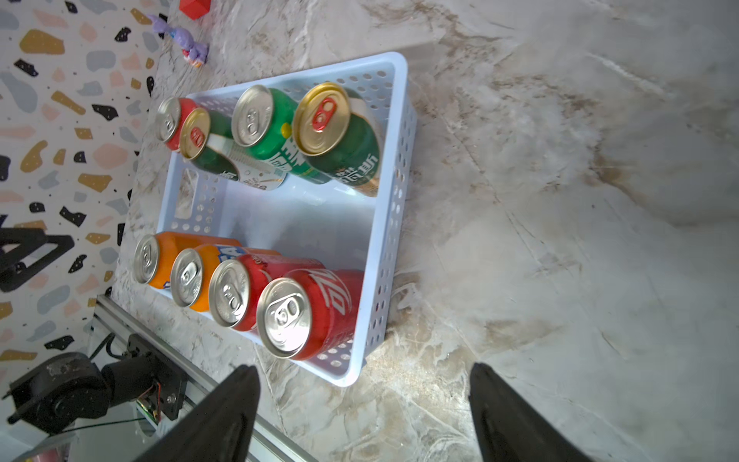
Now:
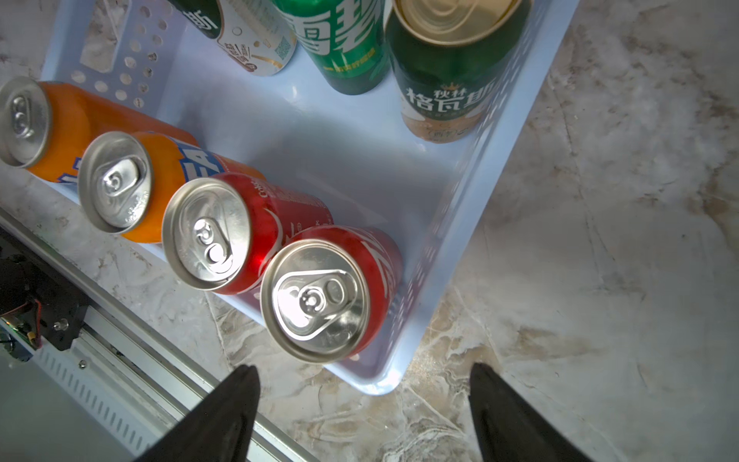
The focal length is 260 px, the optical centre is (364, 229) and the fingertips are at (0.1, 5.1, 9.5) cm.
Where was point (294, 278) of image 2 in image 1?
[273, 306]
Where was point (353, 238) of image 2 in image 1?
[303, 273]
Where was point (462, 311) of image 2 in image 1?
[435, 320]
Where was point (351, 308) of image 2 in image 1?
[302, 316]
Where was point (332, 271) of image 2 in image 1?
[290, 295]
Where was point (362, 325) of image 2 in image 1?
[309, 325]
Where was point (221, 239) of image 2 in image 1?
[236, 293]
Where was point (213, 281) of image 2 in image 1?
[235, 321]
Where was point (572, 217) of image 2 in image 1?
[497, 218]
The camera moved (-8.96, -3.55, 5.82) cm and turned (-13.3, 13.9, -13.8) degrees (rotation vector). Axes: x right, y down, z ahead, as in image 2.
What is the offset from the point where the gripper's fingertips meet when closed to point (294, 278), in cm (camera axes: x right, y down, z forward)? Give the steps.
Same point in image 1: (273, 306)
Lens distortion: small
With the camera's turn undone = (273, 306) rotated by (13.3, -13.9, 13.8) degrees = (188, 216)
Shift in x = 188 - 294 = -106 px
Pixels from centre = 188 - 364 = -176 px
Depth = (focal length * move right - pixels from centre * move ahead) / shift = (260 * (-8.96) - (-176) * 5.82) / (-106) = (-2329.6 - (-1024.32)) / (-106) = -1305.28 / (-106) = 12.3 cm
Right of the camera = (x - centre x) * depth / focal length = (294 - 364) * 12.3 / 260 = -3.3 cm
Down from the camera = (y - centre y) * depth / focal length = (278 - 229) * 12.3 / 260 = 2.3 cm
From the fingertips = (right, down, depth) - fingertips = (-3.3, 2.3, 12.3) - (0.1, 5.1, 9.5) = (-3.4, -2.8, 2.8) cm
Between the fingers? no
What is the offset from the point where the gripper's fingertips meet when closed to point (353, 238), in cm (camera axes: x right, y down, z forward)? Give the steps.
Same point in image 1: (303, 273)
Lens distortion: small
With the camera's turn undone = (303, 273) rotated by (13.3, -13.9, 13.8) degrees = (230, 188)
Shift in x = 230 - 353 = -123 px
Pixels from centre = 230 - 364 = -134 px
Depth = (focal length * move right - pixels from centre * move ahead) / shift = (260 * (-8.96) - (-134) * 5.82) / (-123) = (-2329.6 - (-779.88)) / (-123) = -1549.72 / (-123) = 12.6 cm
Right of the camera = (x - centre x) * depth / focal length = (353 - 364) * 12.6 / 260 = -0.5 cm
Down from the camera = (y - centre y) * depth / focal length = (238 - 229) * 12.6 / 260 = 0.4 cm
From the fingertips = (right, down, depth) - fingertips = (-0.5, 0.4, 12.6) - (0.1, 5.1, 9.5) = (-0.6, -4.7, 3.1) cm
Between the fingers? no
